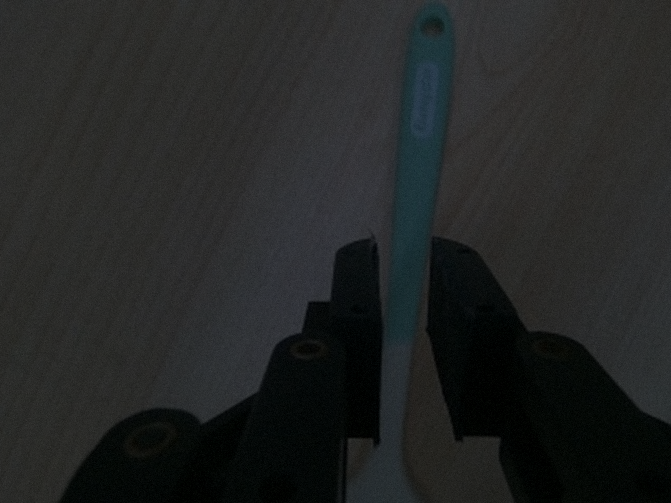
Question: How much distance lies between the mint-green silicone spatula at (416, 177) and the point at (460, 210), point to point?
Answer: 17mm.

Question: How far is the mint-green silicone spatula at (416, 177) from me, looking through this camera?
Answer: 142mm.

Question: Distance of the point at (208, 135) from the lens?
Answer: 156mm.

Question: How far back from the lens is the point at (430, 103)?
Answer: 141mm.

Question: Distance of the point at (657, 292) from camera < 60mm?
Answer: No.

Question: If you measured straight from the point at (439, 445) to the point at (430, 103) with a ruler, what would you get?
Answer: 107mm.

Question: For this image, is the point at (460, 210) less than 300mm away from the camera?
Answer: Yes.

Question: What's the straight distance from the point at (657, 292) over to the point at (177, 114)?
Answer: 165mm.

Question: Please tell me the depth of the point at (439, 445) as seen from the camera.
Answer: 141mm.

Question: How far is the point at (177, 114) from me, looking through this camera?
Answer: 158mm.

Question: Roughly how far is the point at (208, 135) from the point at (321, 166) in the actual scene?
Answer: 41mm.

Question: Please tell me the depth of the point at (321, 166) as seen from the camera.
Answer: 150mm.

